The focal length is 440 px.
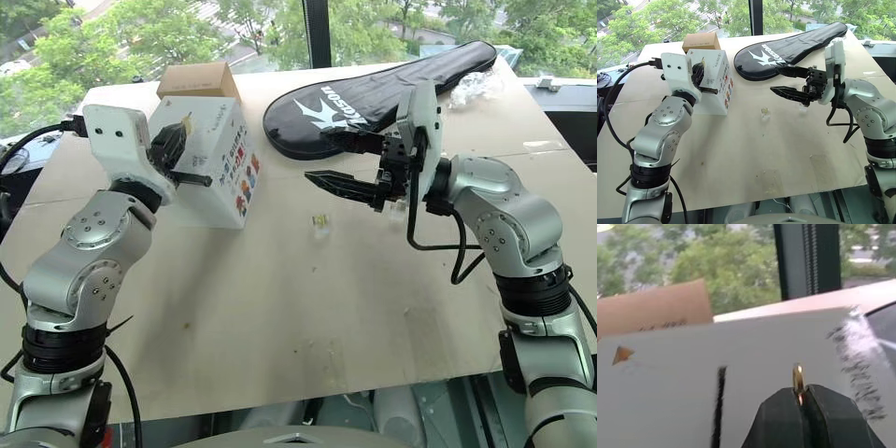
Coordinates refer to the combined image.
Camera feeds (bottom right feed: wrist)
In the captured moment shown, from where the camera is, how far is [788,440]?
0.233 feet

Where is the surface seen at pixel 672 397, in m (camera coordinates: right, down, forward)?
(-0.024, 0.021, 0.146)

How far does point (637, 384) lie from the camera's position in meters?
0.16

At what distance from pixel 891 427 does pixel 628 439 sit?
0.08 meters

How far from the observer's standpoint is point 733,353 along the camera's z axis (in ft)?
0.53

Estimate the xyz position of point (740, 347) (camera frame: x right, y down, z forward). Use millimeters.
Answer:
(-2, 5, 165)

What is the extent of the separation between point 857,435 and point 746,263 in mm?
992

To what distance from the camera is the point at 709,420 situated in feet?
0.43

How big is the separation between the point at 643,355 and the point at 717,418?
55 mm

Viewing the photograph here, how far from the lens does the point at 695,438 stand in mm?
128

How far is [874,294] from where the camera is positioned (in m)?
0.53

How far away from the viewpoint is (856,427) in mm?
73

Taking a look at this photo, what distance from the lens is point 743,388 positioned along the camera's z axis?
142mm

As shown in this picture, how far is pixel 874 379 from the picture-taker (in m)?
0.14

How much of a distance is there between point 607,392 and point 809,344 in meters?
0.07

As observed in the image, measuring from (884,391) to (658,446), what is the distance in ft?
0.23

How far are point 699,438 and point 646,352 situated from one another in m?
0.06

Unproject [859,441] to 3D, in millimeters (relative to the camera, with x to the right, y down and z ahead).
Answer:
(18, 17, 70)
